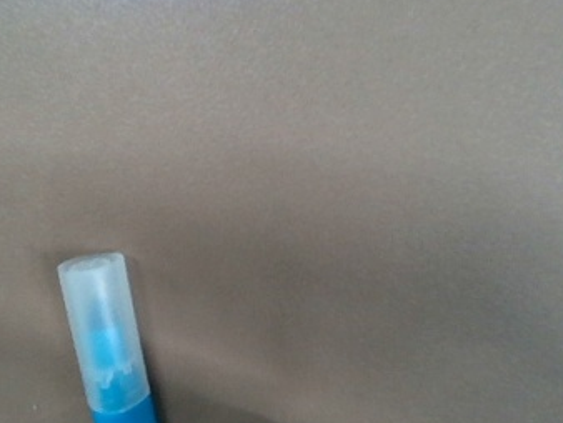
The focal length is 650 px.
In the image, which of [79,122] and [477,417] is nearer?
[79,122]

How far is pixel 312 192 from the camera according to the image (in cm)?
15.0

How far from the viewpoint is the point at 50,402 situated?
0.155 meters

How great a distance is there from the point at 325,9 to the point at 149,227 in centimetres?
6.2

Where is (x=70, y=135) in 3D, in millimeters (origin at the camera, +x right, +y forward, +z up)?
(-48, 143, 17)

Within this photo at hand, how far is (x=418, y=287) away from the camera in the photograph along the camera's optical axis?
0.156 m

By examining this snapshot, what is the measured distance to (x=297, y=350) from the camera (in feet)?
0.516

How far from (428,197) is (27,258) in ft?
0.311

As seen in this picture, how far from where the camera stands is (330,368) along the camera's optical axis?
159 mm

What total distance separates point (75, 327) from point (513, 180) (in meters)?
0.106

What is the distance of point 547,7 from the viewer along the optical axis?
0.479 ft

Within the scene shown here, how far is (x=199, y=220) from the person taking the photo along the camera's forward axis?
149 mm

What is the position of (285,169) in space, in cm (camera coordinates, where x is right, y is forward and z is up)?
(0.1, 14.8, 0.9)

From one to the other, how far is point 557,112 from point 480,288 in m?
0.043

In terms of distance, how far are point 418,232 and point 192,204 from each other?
0.174 ft

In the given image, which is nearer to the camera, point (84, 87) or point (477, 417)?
point (84, 87)

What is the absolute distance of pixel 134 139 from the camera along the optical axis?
0.473ft

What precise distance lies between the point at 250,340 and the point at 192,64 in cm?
6.6

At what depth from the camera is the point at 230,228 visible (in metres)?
0.150

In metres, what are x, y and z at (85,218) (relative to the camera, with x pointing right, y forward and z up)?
(-0.046, 0.147, -0.002)

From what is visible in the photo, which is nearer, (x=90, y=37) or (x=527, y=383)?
(x=90, y=37)
